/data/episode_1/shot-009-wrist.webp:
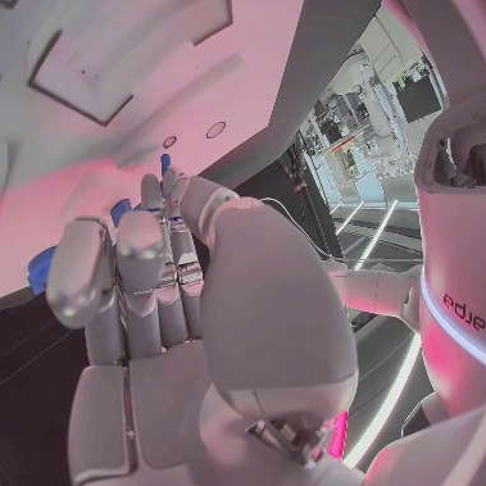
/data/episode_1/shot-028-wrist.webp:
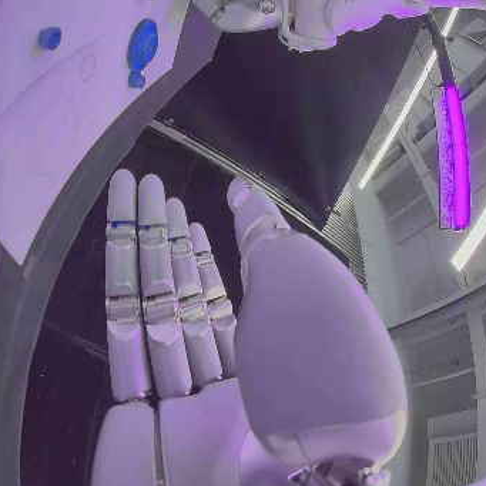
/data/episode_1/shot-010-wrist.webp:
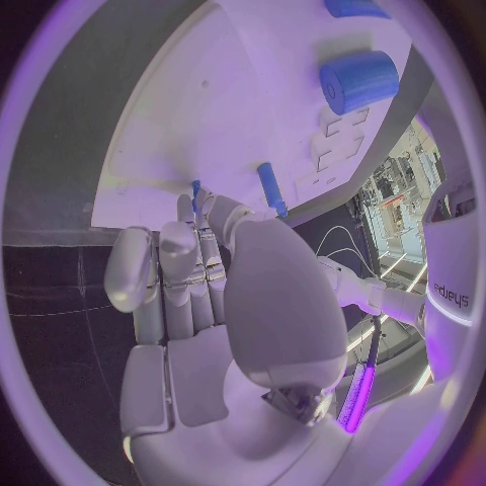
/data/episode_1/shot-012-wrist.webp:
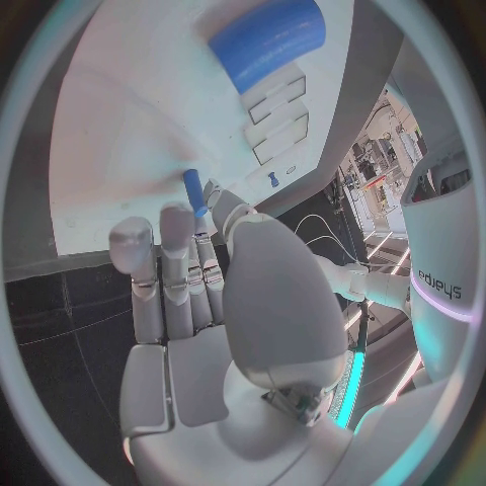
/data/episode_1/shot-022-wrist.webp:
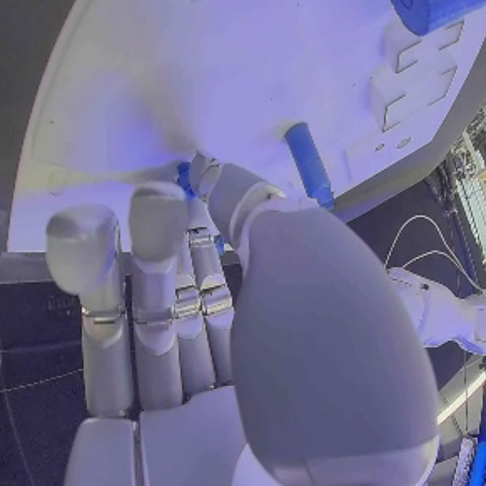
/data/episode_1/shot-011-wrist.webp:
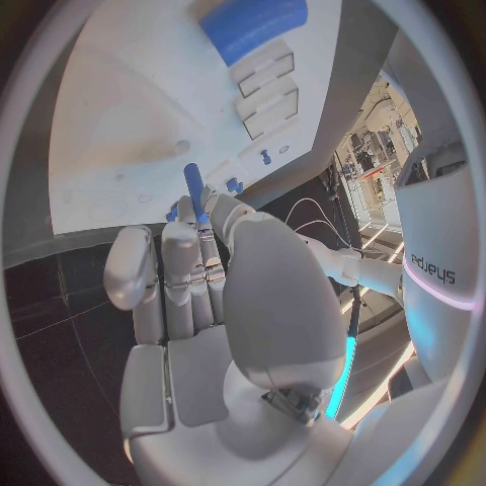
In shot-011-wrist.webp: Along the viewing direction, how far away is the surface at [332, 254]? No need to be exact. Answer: 40 cm.
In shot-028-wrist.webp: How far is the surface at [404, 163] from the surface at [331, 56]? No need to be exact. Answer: 253 cm.
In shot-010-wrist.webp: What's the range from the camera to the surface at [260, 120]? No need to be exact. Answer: 10 cm.
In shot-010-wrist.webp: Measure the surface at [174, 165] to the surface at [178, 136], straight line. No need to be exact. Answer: 3 cm.
